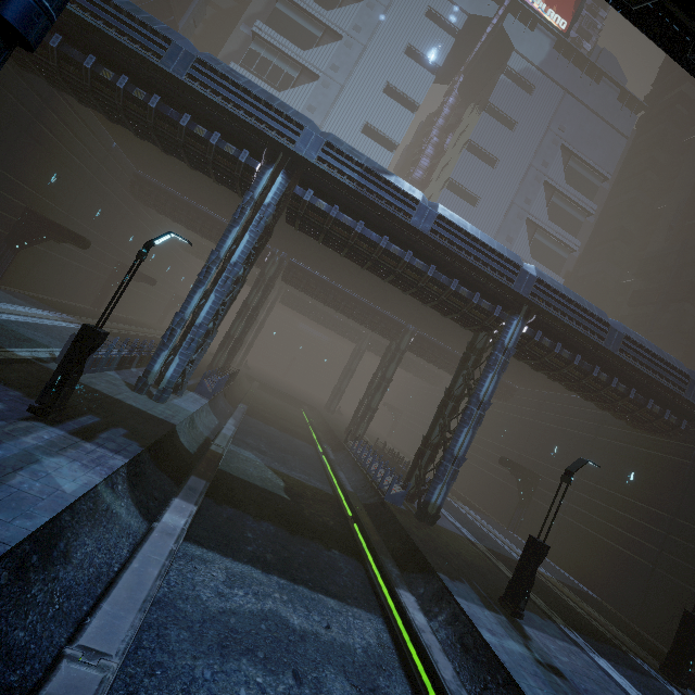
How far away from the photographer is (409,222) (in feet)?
52.1

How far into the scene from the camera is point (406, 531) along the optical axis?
14234 mm

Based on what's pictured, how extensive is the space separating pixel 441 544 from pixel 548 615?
14.0 ft

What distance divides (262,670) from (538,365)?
62.0ft

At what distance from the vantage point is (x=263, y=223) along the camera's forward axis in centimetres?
1518

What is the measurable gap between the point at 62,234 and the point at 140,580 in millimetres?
22540

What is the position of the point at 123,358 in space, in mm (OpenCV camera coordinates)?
(-10345, 526, 16031)

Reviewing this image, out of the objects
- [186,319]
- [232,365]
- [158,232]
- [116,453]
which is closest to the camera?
[116,453]

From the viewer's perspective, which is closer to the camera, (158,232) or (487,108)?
(158,232)

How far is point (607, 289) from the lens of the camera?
49.1 m

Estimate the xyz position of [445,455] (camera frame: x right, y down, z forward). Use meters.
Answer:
(4.77, 5.24, 16.86)

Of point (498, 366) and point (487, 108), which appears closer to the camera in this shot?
point (498, 366)

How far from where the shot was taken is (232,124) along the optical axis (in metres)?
14.9

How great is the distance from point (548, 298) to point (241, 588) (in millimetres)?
17643

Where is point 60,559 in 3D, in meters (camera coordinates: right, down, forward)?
(-4.80, 3.55, 5.80)

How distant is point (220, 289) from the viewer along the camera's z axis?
14.8 m

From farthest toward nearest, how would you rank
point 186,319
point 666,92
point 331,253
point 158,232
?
point 666,92
point 158,232
point 331,253
point 186,319

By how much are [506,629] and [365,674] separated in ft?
17.0

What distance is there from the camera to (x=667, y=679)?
12586 mm

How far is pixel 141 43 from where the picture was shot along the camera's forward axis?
13883 mm

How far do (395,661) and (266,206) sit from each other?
1599cm

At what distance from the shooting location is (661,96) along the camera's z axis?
55.9m

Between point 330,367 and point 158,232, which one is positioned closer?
point 158,232
